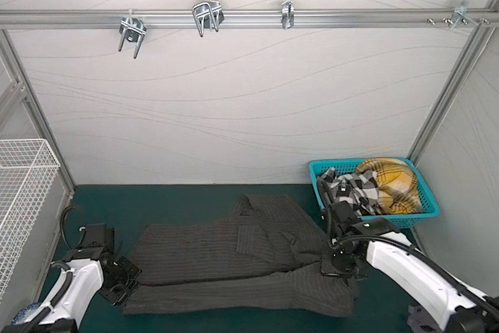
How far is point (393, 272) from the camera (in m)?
0.57
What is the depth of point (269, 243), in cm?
106.2
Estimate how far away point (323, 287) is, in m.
0.88
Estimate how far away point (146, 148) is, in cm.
114.6
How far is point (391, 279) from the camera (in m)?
0.59
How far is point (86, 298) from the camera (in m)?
0.57
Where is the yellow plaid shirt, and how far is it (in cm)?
(398, 193), 110.1 cm
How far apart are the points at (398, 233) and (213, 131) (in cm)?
68.9
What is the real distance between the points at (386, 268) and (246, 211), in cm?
62.2
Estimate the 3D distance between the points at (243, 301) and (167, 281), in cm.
23.6
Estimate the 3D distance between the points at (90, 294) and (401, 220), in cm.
91.8
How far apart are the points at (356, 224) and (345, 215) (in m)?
0.06
